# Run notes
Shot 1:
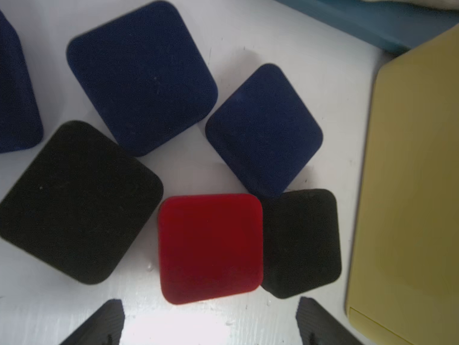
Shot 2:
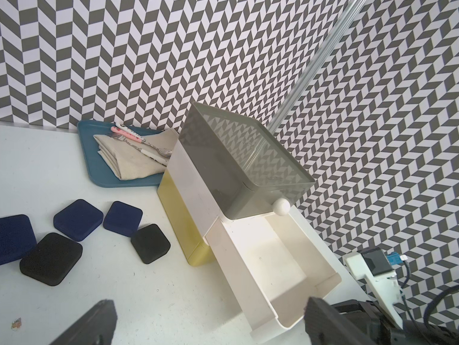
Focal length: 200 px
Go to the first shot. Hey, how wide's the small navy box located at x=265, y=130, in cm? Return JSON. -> {"value_cm": 6.4}
